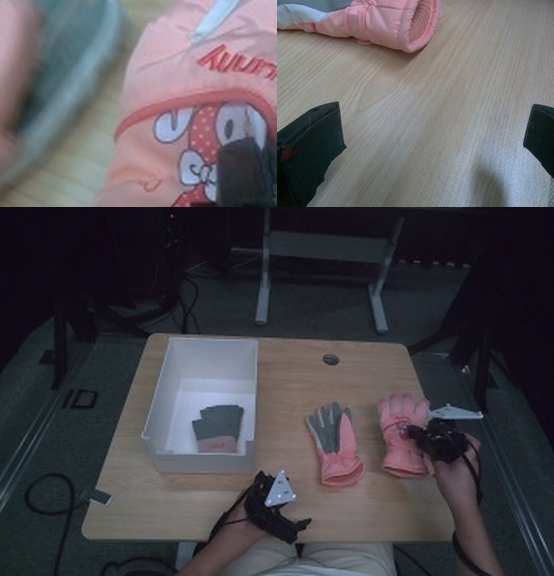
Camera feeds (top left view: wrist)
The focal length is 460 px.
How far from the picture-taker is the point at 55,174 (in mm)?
222

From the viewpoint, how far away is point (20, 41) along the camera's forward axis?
0.670ft

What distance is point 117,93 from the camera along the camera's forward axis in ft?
0.810

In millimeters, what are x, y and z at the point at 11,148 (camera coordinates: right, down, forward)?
(-51, 19, 199)

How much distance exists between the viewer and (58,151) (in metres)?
0.230

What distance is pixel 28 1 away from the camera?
0.691 feet

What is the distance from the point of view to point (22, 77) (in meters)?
0.206

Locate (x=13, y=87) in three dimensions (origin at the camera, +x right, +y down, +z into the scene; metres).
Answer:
(-0.050, -0.006, 0.201)

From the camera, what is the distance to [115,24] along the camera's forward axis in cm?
24.0

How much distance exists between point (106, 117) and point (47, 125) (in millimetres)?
34

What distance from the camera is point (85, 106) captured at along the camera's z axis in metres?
0.244

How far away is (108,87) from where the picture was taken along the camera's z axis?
0.821 ft

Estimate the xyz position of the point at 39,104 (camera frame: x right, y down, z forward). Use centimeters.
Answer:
(-4.3, 0.1, 21.7)
